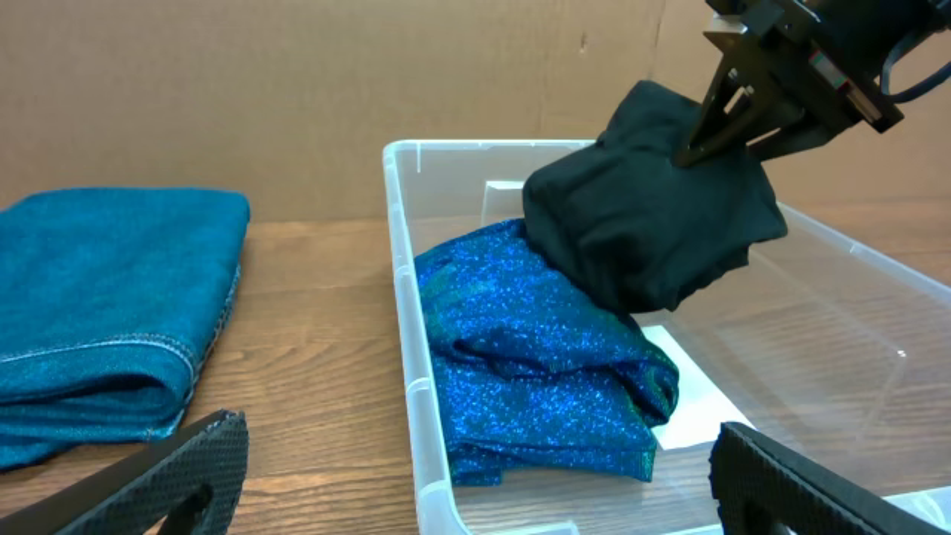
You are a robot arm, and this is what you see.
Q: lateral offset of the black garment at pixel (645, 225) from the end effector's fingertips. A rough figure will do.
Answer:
10 centimetres right
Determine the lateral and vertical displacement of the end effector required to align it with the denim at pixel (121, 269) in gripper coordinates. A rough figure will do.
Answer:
27 centimetres left / 9 centimetres down
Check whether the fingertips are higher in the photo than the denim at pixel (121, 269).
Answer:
no
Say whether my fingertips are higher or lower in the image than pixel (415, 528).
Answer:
higher
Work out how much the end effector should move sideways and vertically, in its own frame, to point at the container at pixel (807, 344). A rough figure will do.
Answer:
23 centimetres right / 12 centimetres down
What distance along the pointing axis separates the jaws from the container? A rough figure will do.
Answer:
20 centimetres
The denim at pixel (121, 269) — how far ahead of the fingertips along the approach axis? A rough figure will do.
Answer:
26 centimetres
